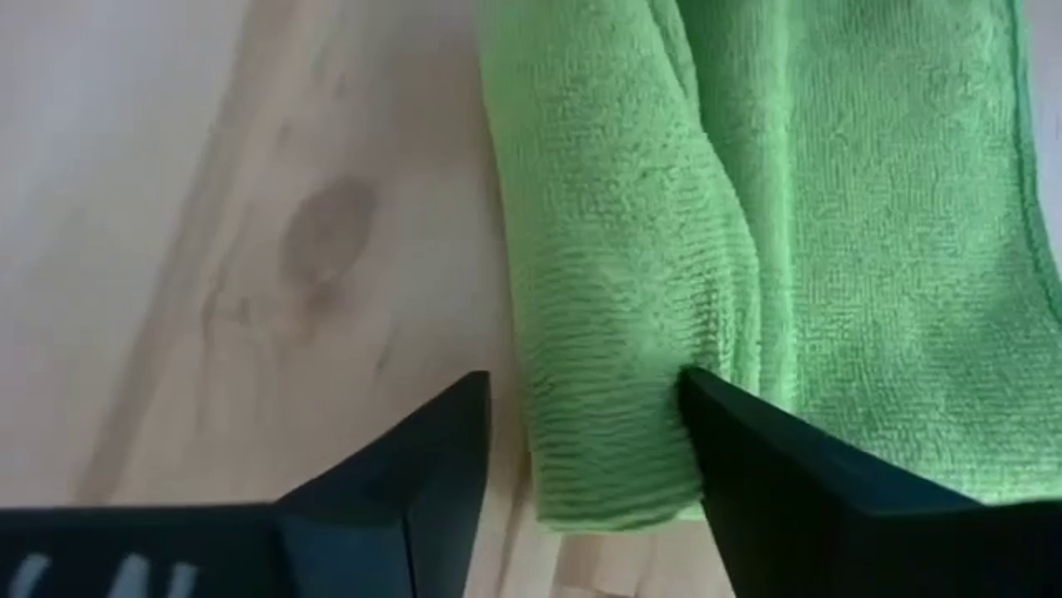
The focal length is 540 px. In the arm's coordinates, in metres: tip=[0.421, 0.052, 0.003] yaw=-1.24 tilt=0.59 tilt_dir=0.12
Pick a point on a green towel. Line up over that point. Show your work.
Green towel: at (765, 150)
Spot straight below the gripper: (591, 392)
Offset right in the picture ≈ 0.042 m
Offset up in the picture ≈ 0.055 m
Picture right, in the arm's axes = (cos(yaw), sin(yaw)) = (cos(-1.24), sin(-1.24)) = (0.325, -0.946)
Picture up, in the arm's axes = (-sin(yaw), cos(yaw)) = (0.946, 0.325)
Move = offset right * picture right + offset up * picture up = 0.042 * (0.325, -0.946) + 0.055 * (0.946, 0.325) = (0.066, -0.022) m
Target = tip + move = (0.421, 0.052) + (0.066, -0.022) = (0.487, 0.030) m
Distance to move = sqrt(0.066^2 + (-0.022)^2) = 0.070 m
Already lined up (within 0.02 m)? 0.070 >= 0.02, so no
